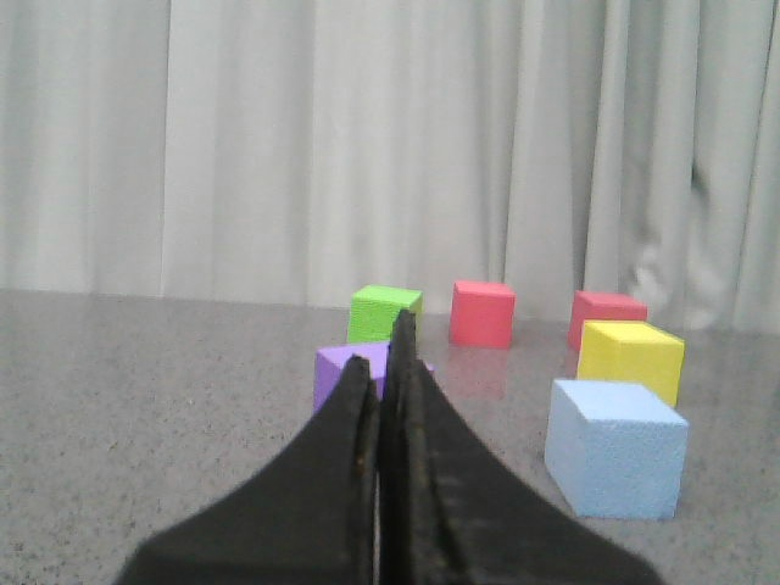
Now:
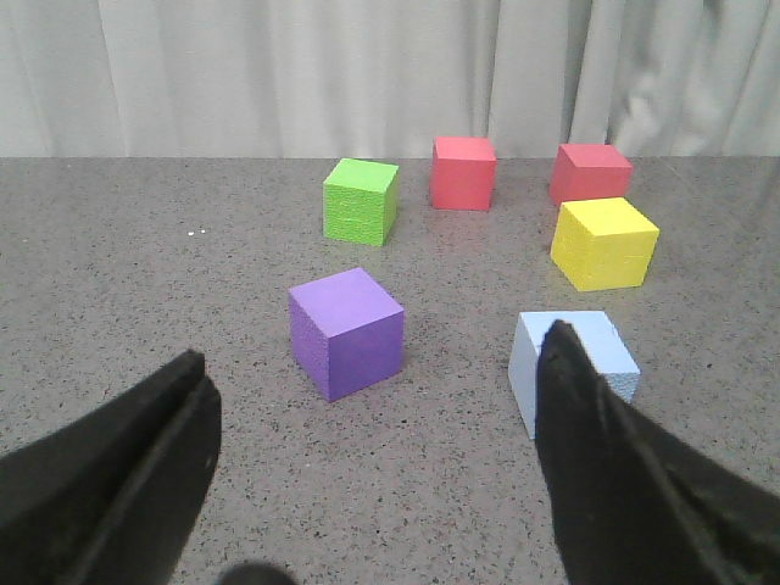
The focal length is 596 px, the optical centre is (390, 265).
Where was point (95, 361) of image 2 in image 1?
[103, 426]
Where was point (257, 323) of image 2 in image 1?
[276, 409]
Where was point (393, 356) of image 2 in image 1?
hidden
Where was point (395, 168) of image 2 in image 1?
[419, 294]
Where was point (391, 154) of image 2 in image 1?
hidden
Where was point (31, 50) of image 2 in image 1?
[96, 194]
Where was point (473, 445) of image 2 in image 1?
hidden
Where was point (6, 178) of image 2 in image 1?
[42, 302]
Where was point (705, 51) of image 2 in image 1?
[700, 231]
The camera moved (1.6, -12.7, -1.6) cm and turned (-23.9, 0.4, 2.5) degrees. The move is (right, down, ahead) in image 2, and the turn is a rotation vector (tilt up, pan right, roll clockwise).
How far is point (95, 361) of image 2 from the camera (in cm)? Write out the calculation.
In image 1: (103, 426)
Lens distortion: small
Without the rotation = (103, 426) rotated by (23.9, -0.4, -2.5) degrees = (107, 185)
Parallax in y = 185 − 361 = -176 px
Pixels from centre = 185 − 265 = -80 px
Depth = (focal length × move down − pixels from centre × move ahead) / parallax = (596 × (-12.7) − (-80) × (-1.6)) / (-176) = (-7569.2 − 128) / (-176) = -7697.2 / (-176) = 43.7 cm
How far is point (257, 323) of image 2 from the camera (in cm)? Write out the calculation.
In image 1: (276, 409)
Lens distortion: small
Without the rotation = (276, 409) rotated by (23.9, -0.4, -2.5) degrees = (274, 162)
Parallax in y = 162 − 323 = -161 px
Pixels from centre = 162 − 265 = -103 px
Depth = (focal length × move down − pixels from centre × move ahead) / parallax = (596 × (-12.7) − (-103) × (-1.6)) / (-161) = (-7569.2 − 164.8) / (-161) = -7734 / (-161) = 48.0 cm
